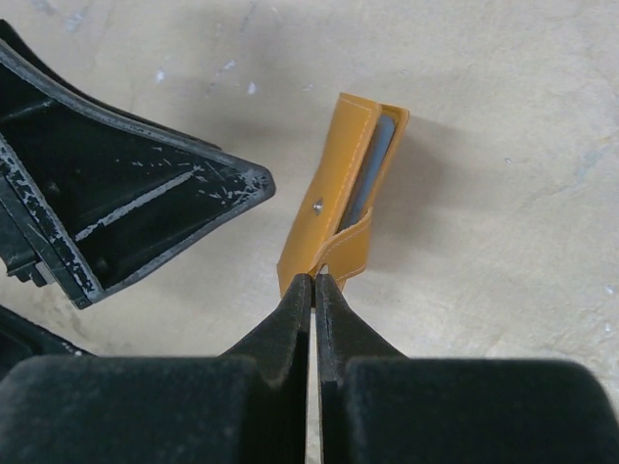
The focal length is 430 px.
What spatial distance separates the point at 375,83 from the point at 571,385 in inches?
8.72

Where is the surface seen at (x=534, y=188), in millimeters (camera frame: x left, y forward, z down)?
(-112, 209, -22)

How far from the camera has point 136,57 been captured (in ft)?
0.96

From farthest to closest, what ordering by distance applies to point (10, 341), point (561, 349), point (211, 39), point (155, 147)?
point (10, 341) > point (211, 39) > point (561, 349) > point (155, 147)

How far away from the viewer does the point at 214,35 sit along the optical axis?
26.7cm

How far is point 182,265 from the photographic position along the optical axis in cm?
30.0

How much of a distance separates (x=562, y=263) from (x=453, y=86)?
10.5cm

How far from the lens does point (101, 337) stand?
34.1cm

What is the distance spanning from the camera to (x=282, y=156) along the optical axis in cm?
26.0

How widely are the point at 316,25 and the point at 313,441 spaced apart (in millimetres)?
220

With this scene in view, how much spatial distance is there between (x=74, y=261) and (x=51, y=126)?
44 mm

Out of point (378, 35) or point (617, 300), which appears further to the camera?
point (378, 35)

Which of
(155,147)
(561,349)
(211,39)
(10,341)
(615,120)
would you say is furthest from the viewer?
(10,341)

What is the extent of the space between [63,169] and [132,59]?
18.5 cm

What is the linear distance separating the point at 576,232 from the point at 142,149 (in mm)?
199

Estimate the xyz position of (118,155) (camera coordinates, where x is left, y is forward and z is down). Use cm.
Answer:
(6.6, 14.7, -2.6)

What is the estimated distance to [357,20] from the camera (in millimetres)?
232

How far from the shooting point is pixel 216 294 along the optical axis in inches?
11.49

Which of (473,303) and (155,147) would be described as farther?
(473,303)

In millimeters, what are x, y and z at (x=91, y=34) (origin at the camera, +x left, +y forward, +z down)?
(154, 304, -140)

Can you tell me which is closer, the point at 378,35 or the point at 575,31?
the point at 575,31

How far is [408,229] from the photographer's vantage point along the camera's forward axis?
23.6 cm

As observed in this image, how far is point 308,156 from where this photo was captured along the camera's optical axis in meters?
0.25
